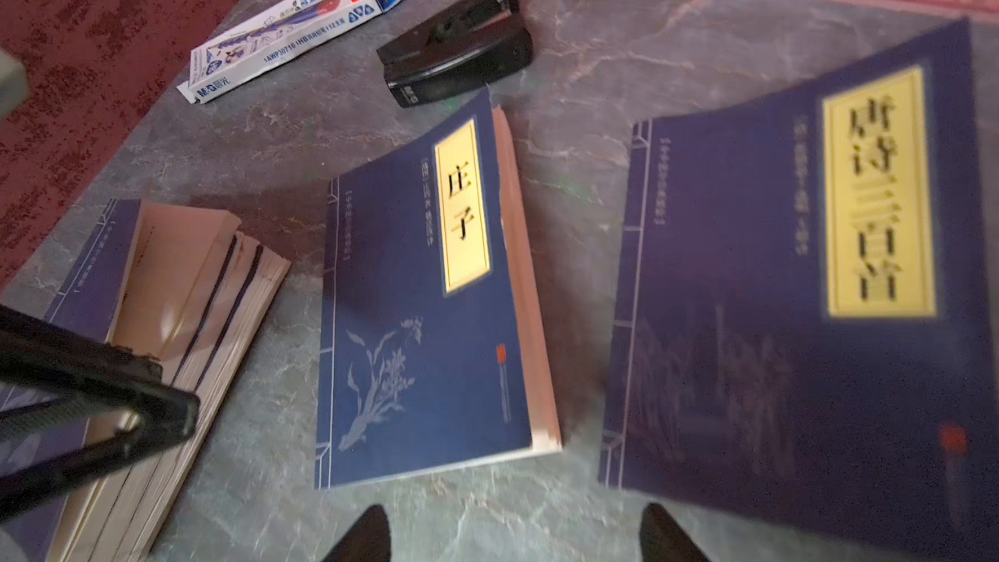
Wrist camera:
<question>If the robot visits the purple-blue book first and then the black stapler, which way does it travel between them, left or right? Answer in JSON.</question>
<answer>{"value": "left"}</answer>
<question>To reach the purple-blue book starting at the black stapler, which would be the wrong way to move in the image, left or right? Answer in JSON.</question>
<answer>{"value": "left"}</answer>
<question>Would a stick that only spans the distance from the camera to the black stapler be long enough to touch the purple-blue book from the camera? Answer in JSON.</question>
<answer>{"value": "yes"}</answer>
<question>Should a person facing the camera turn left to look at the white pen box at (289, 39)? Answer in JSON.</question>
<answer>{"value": "no"}</answer>
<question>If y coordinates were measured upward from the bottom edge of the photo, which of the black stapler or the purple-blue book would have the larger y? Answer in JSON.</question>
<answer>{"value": "the black stapler"}</answer>
